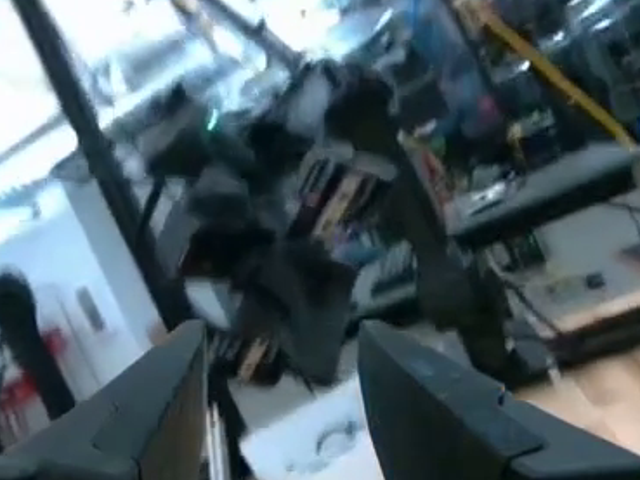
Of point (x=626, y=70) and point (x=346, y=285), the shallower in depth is point (x=346, y=285).
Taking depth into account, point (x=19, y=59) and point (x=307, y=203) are 454.5 centimeters apart.
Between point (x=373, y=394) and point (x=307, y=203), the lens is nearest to point (x=373, y=394).
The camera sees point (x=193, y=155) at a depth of 37.6 centimeters.
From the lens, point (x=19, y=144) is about 427.1 centimeters away.
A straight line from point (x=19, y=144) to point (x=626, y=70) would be 487.8 centimeters long.
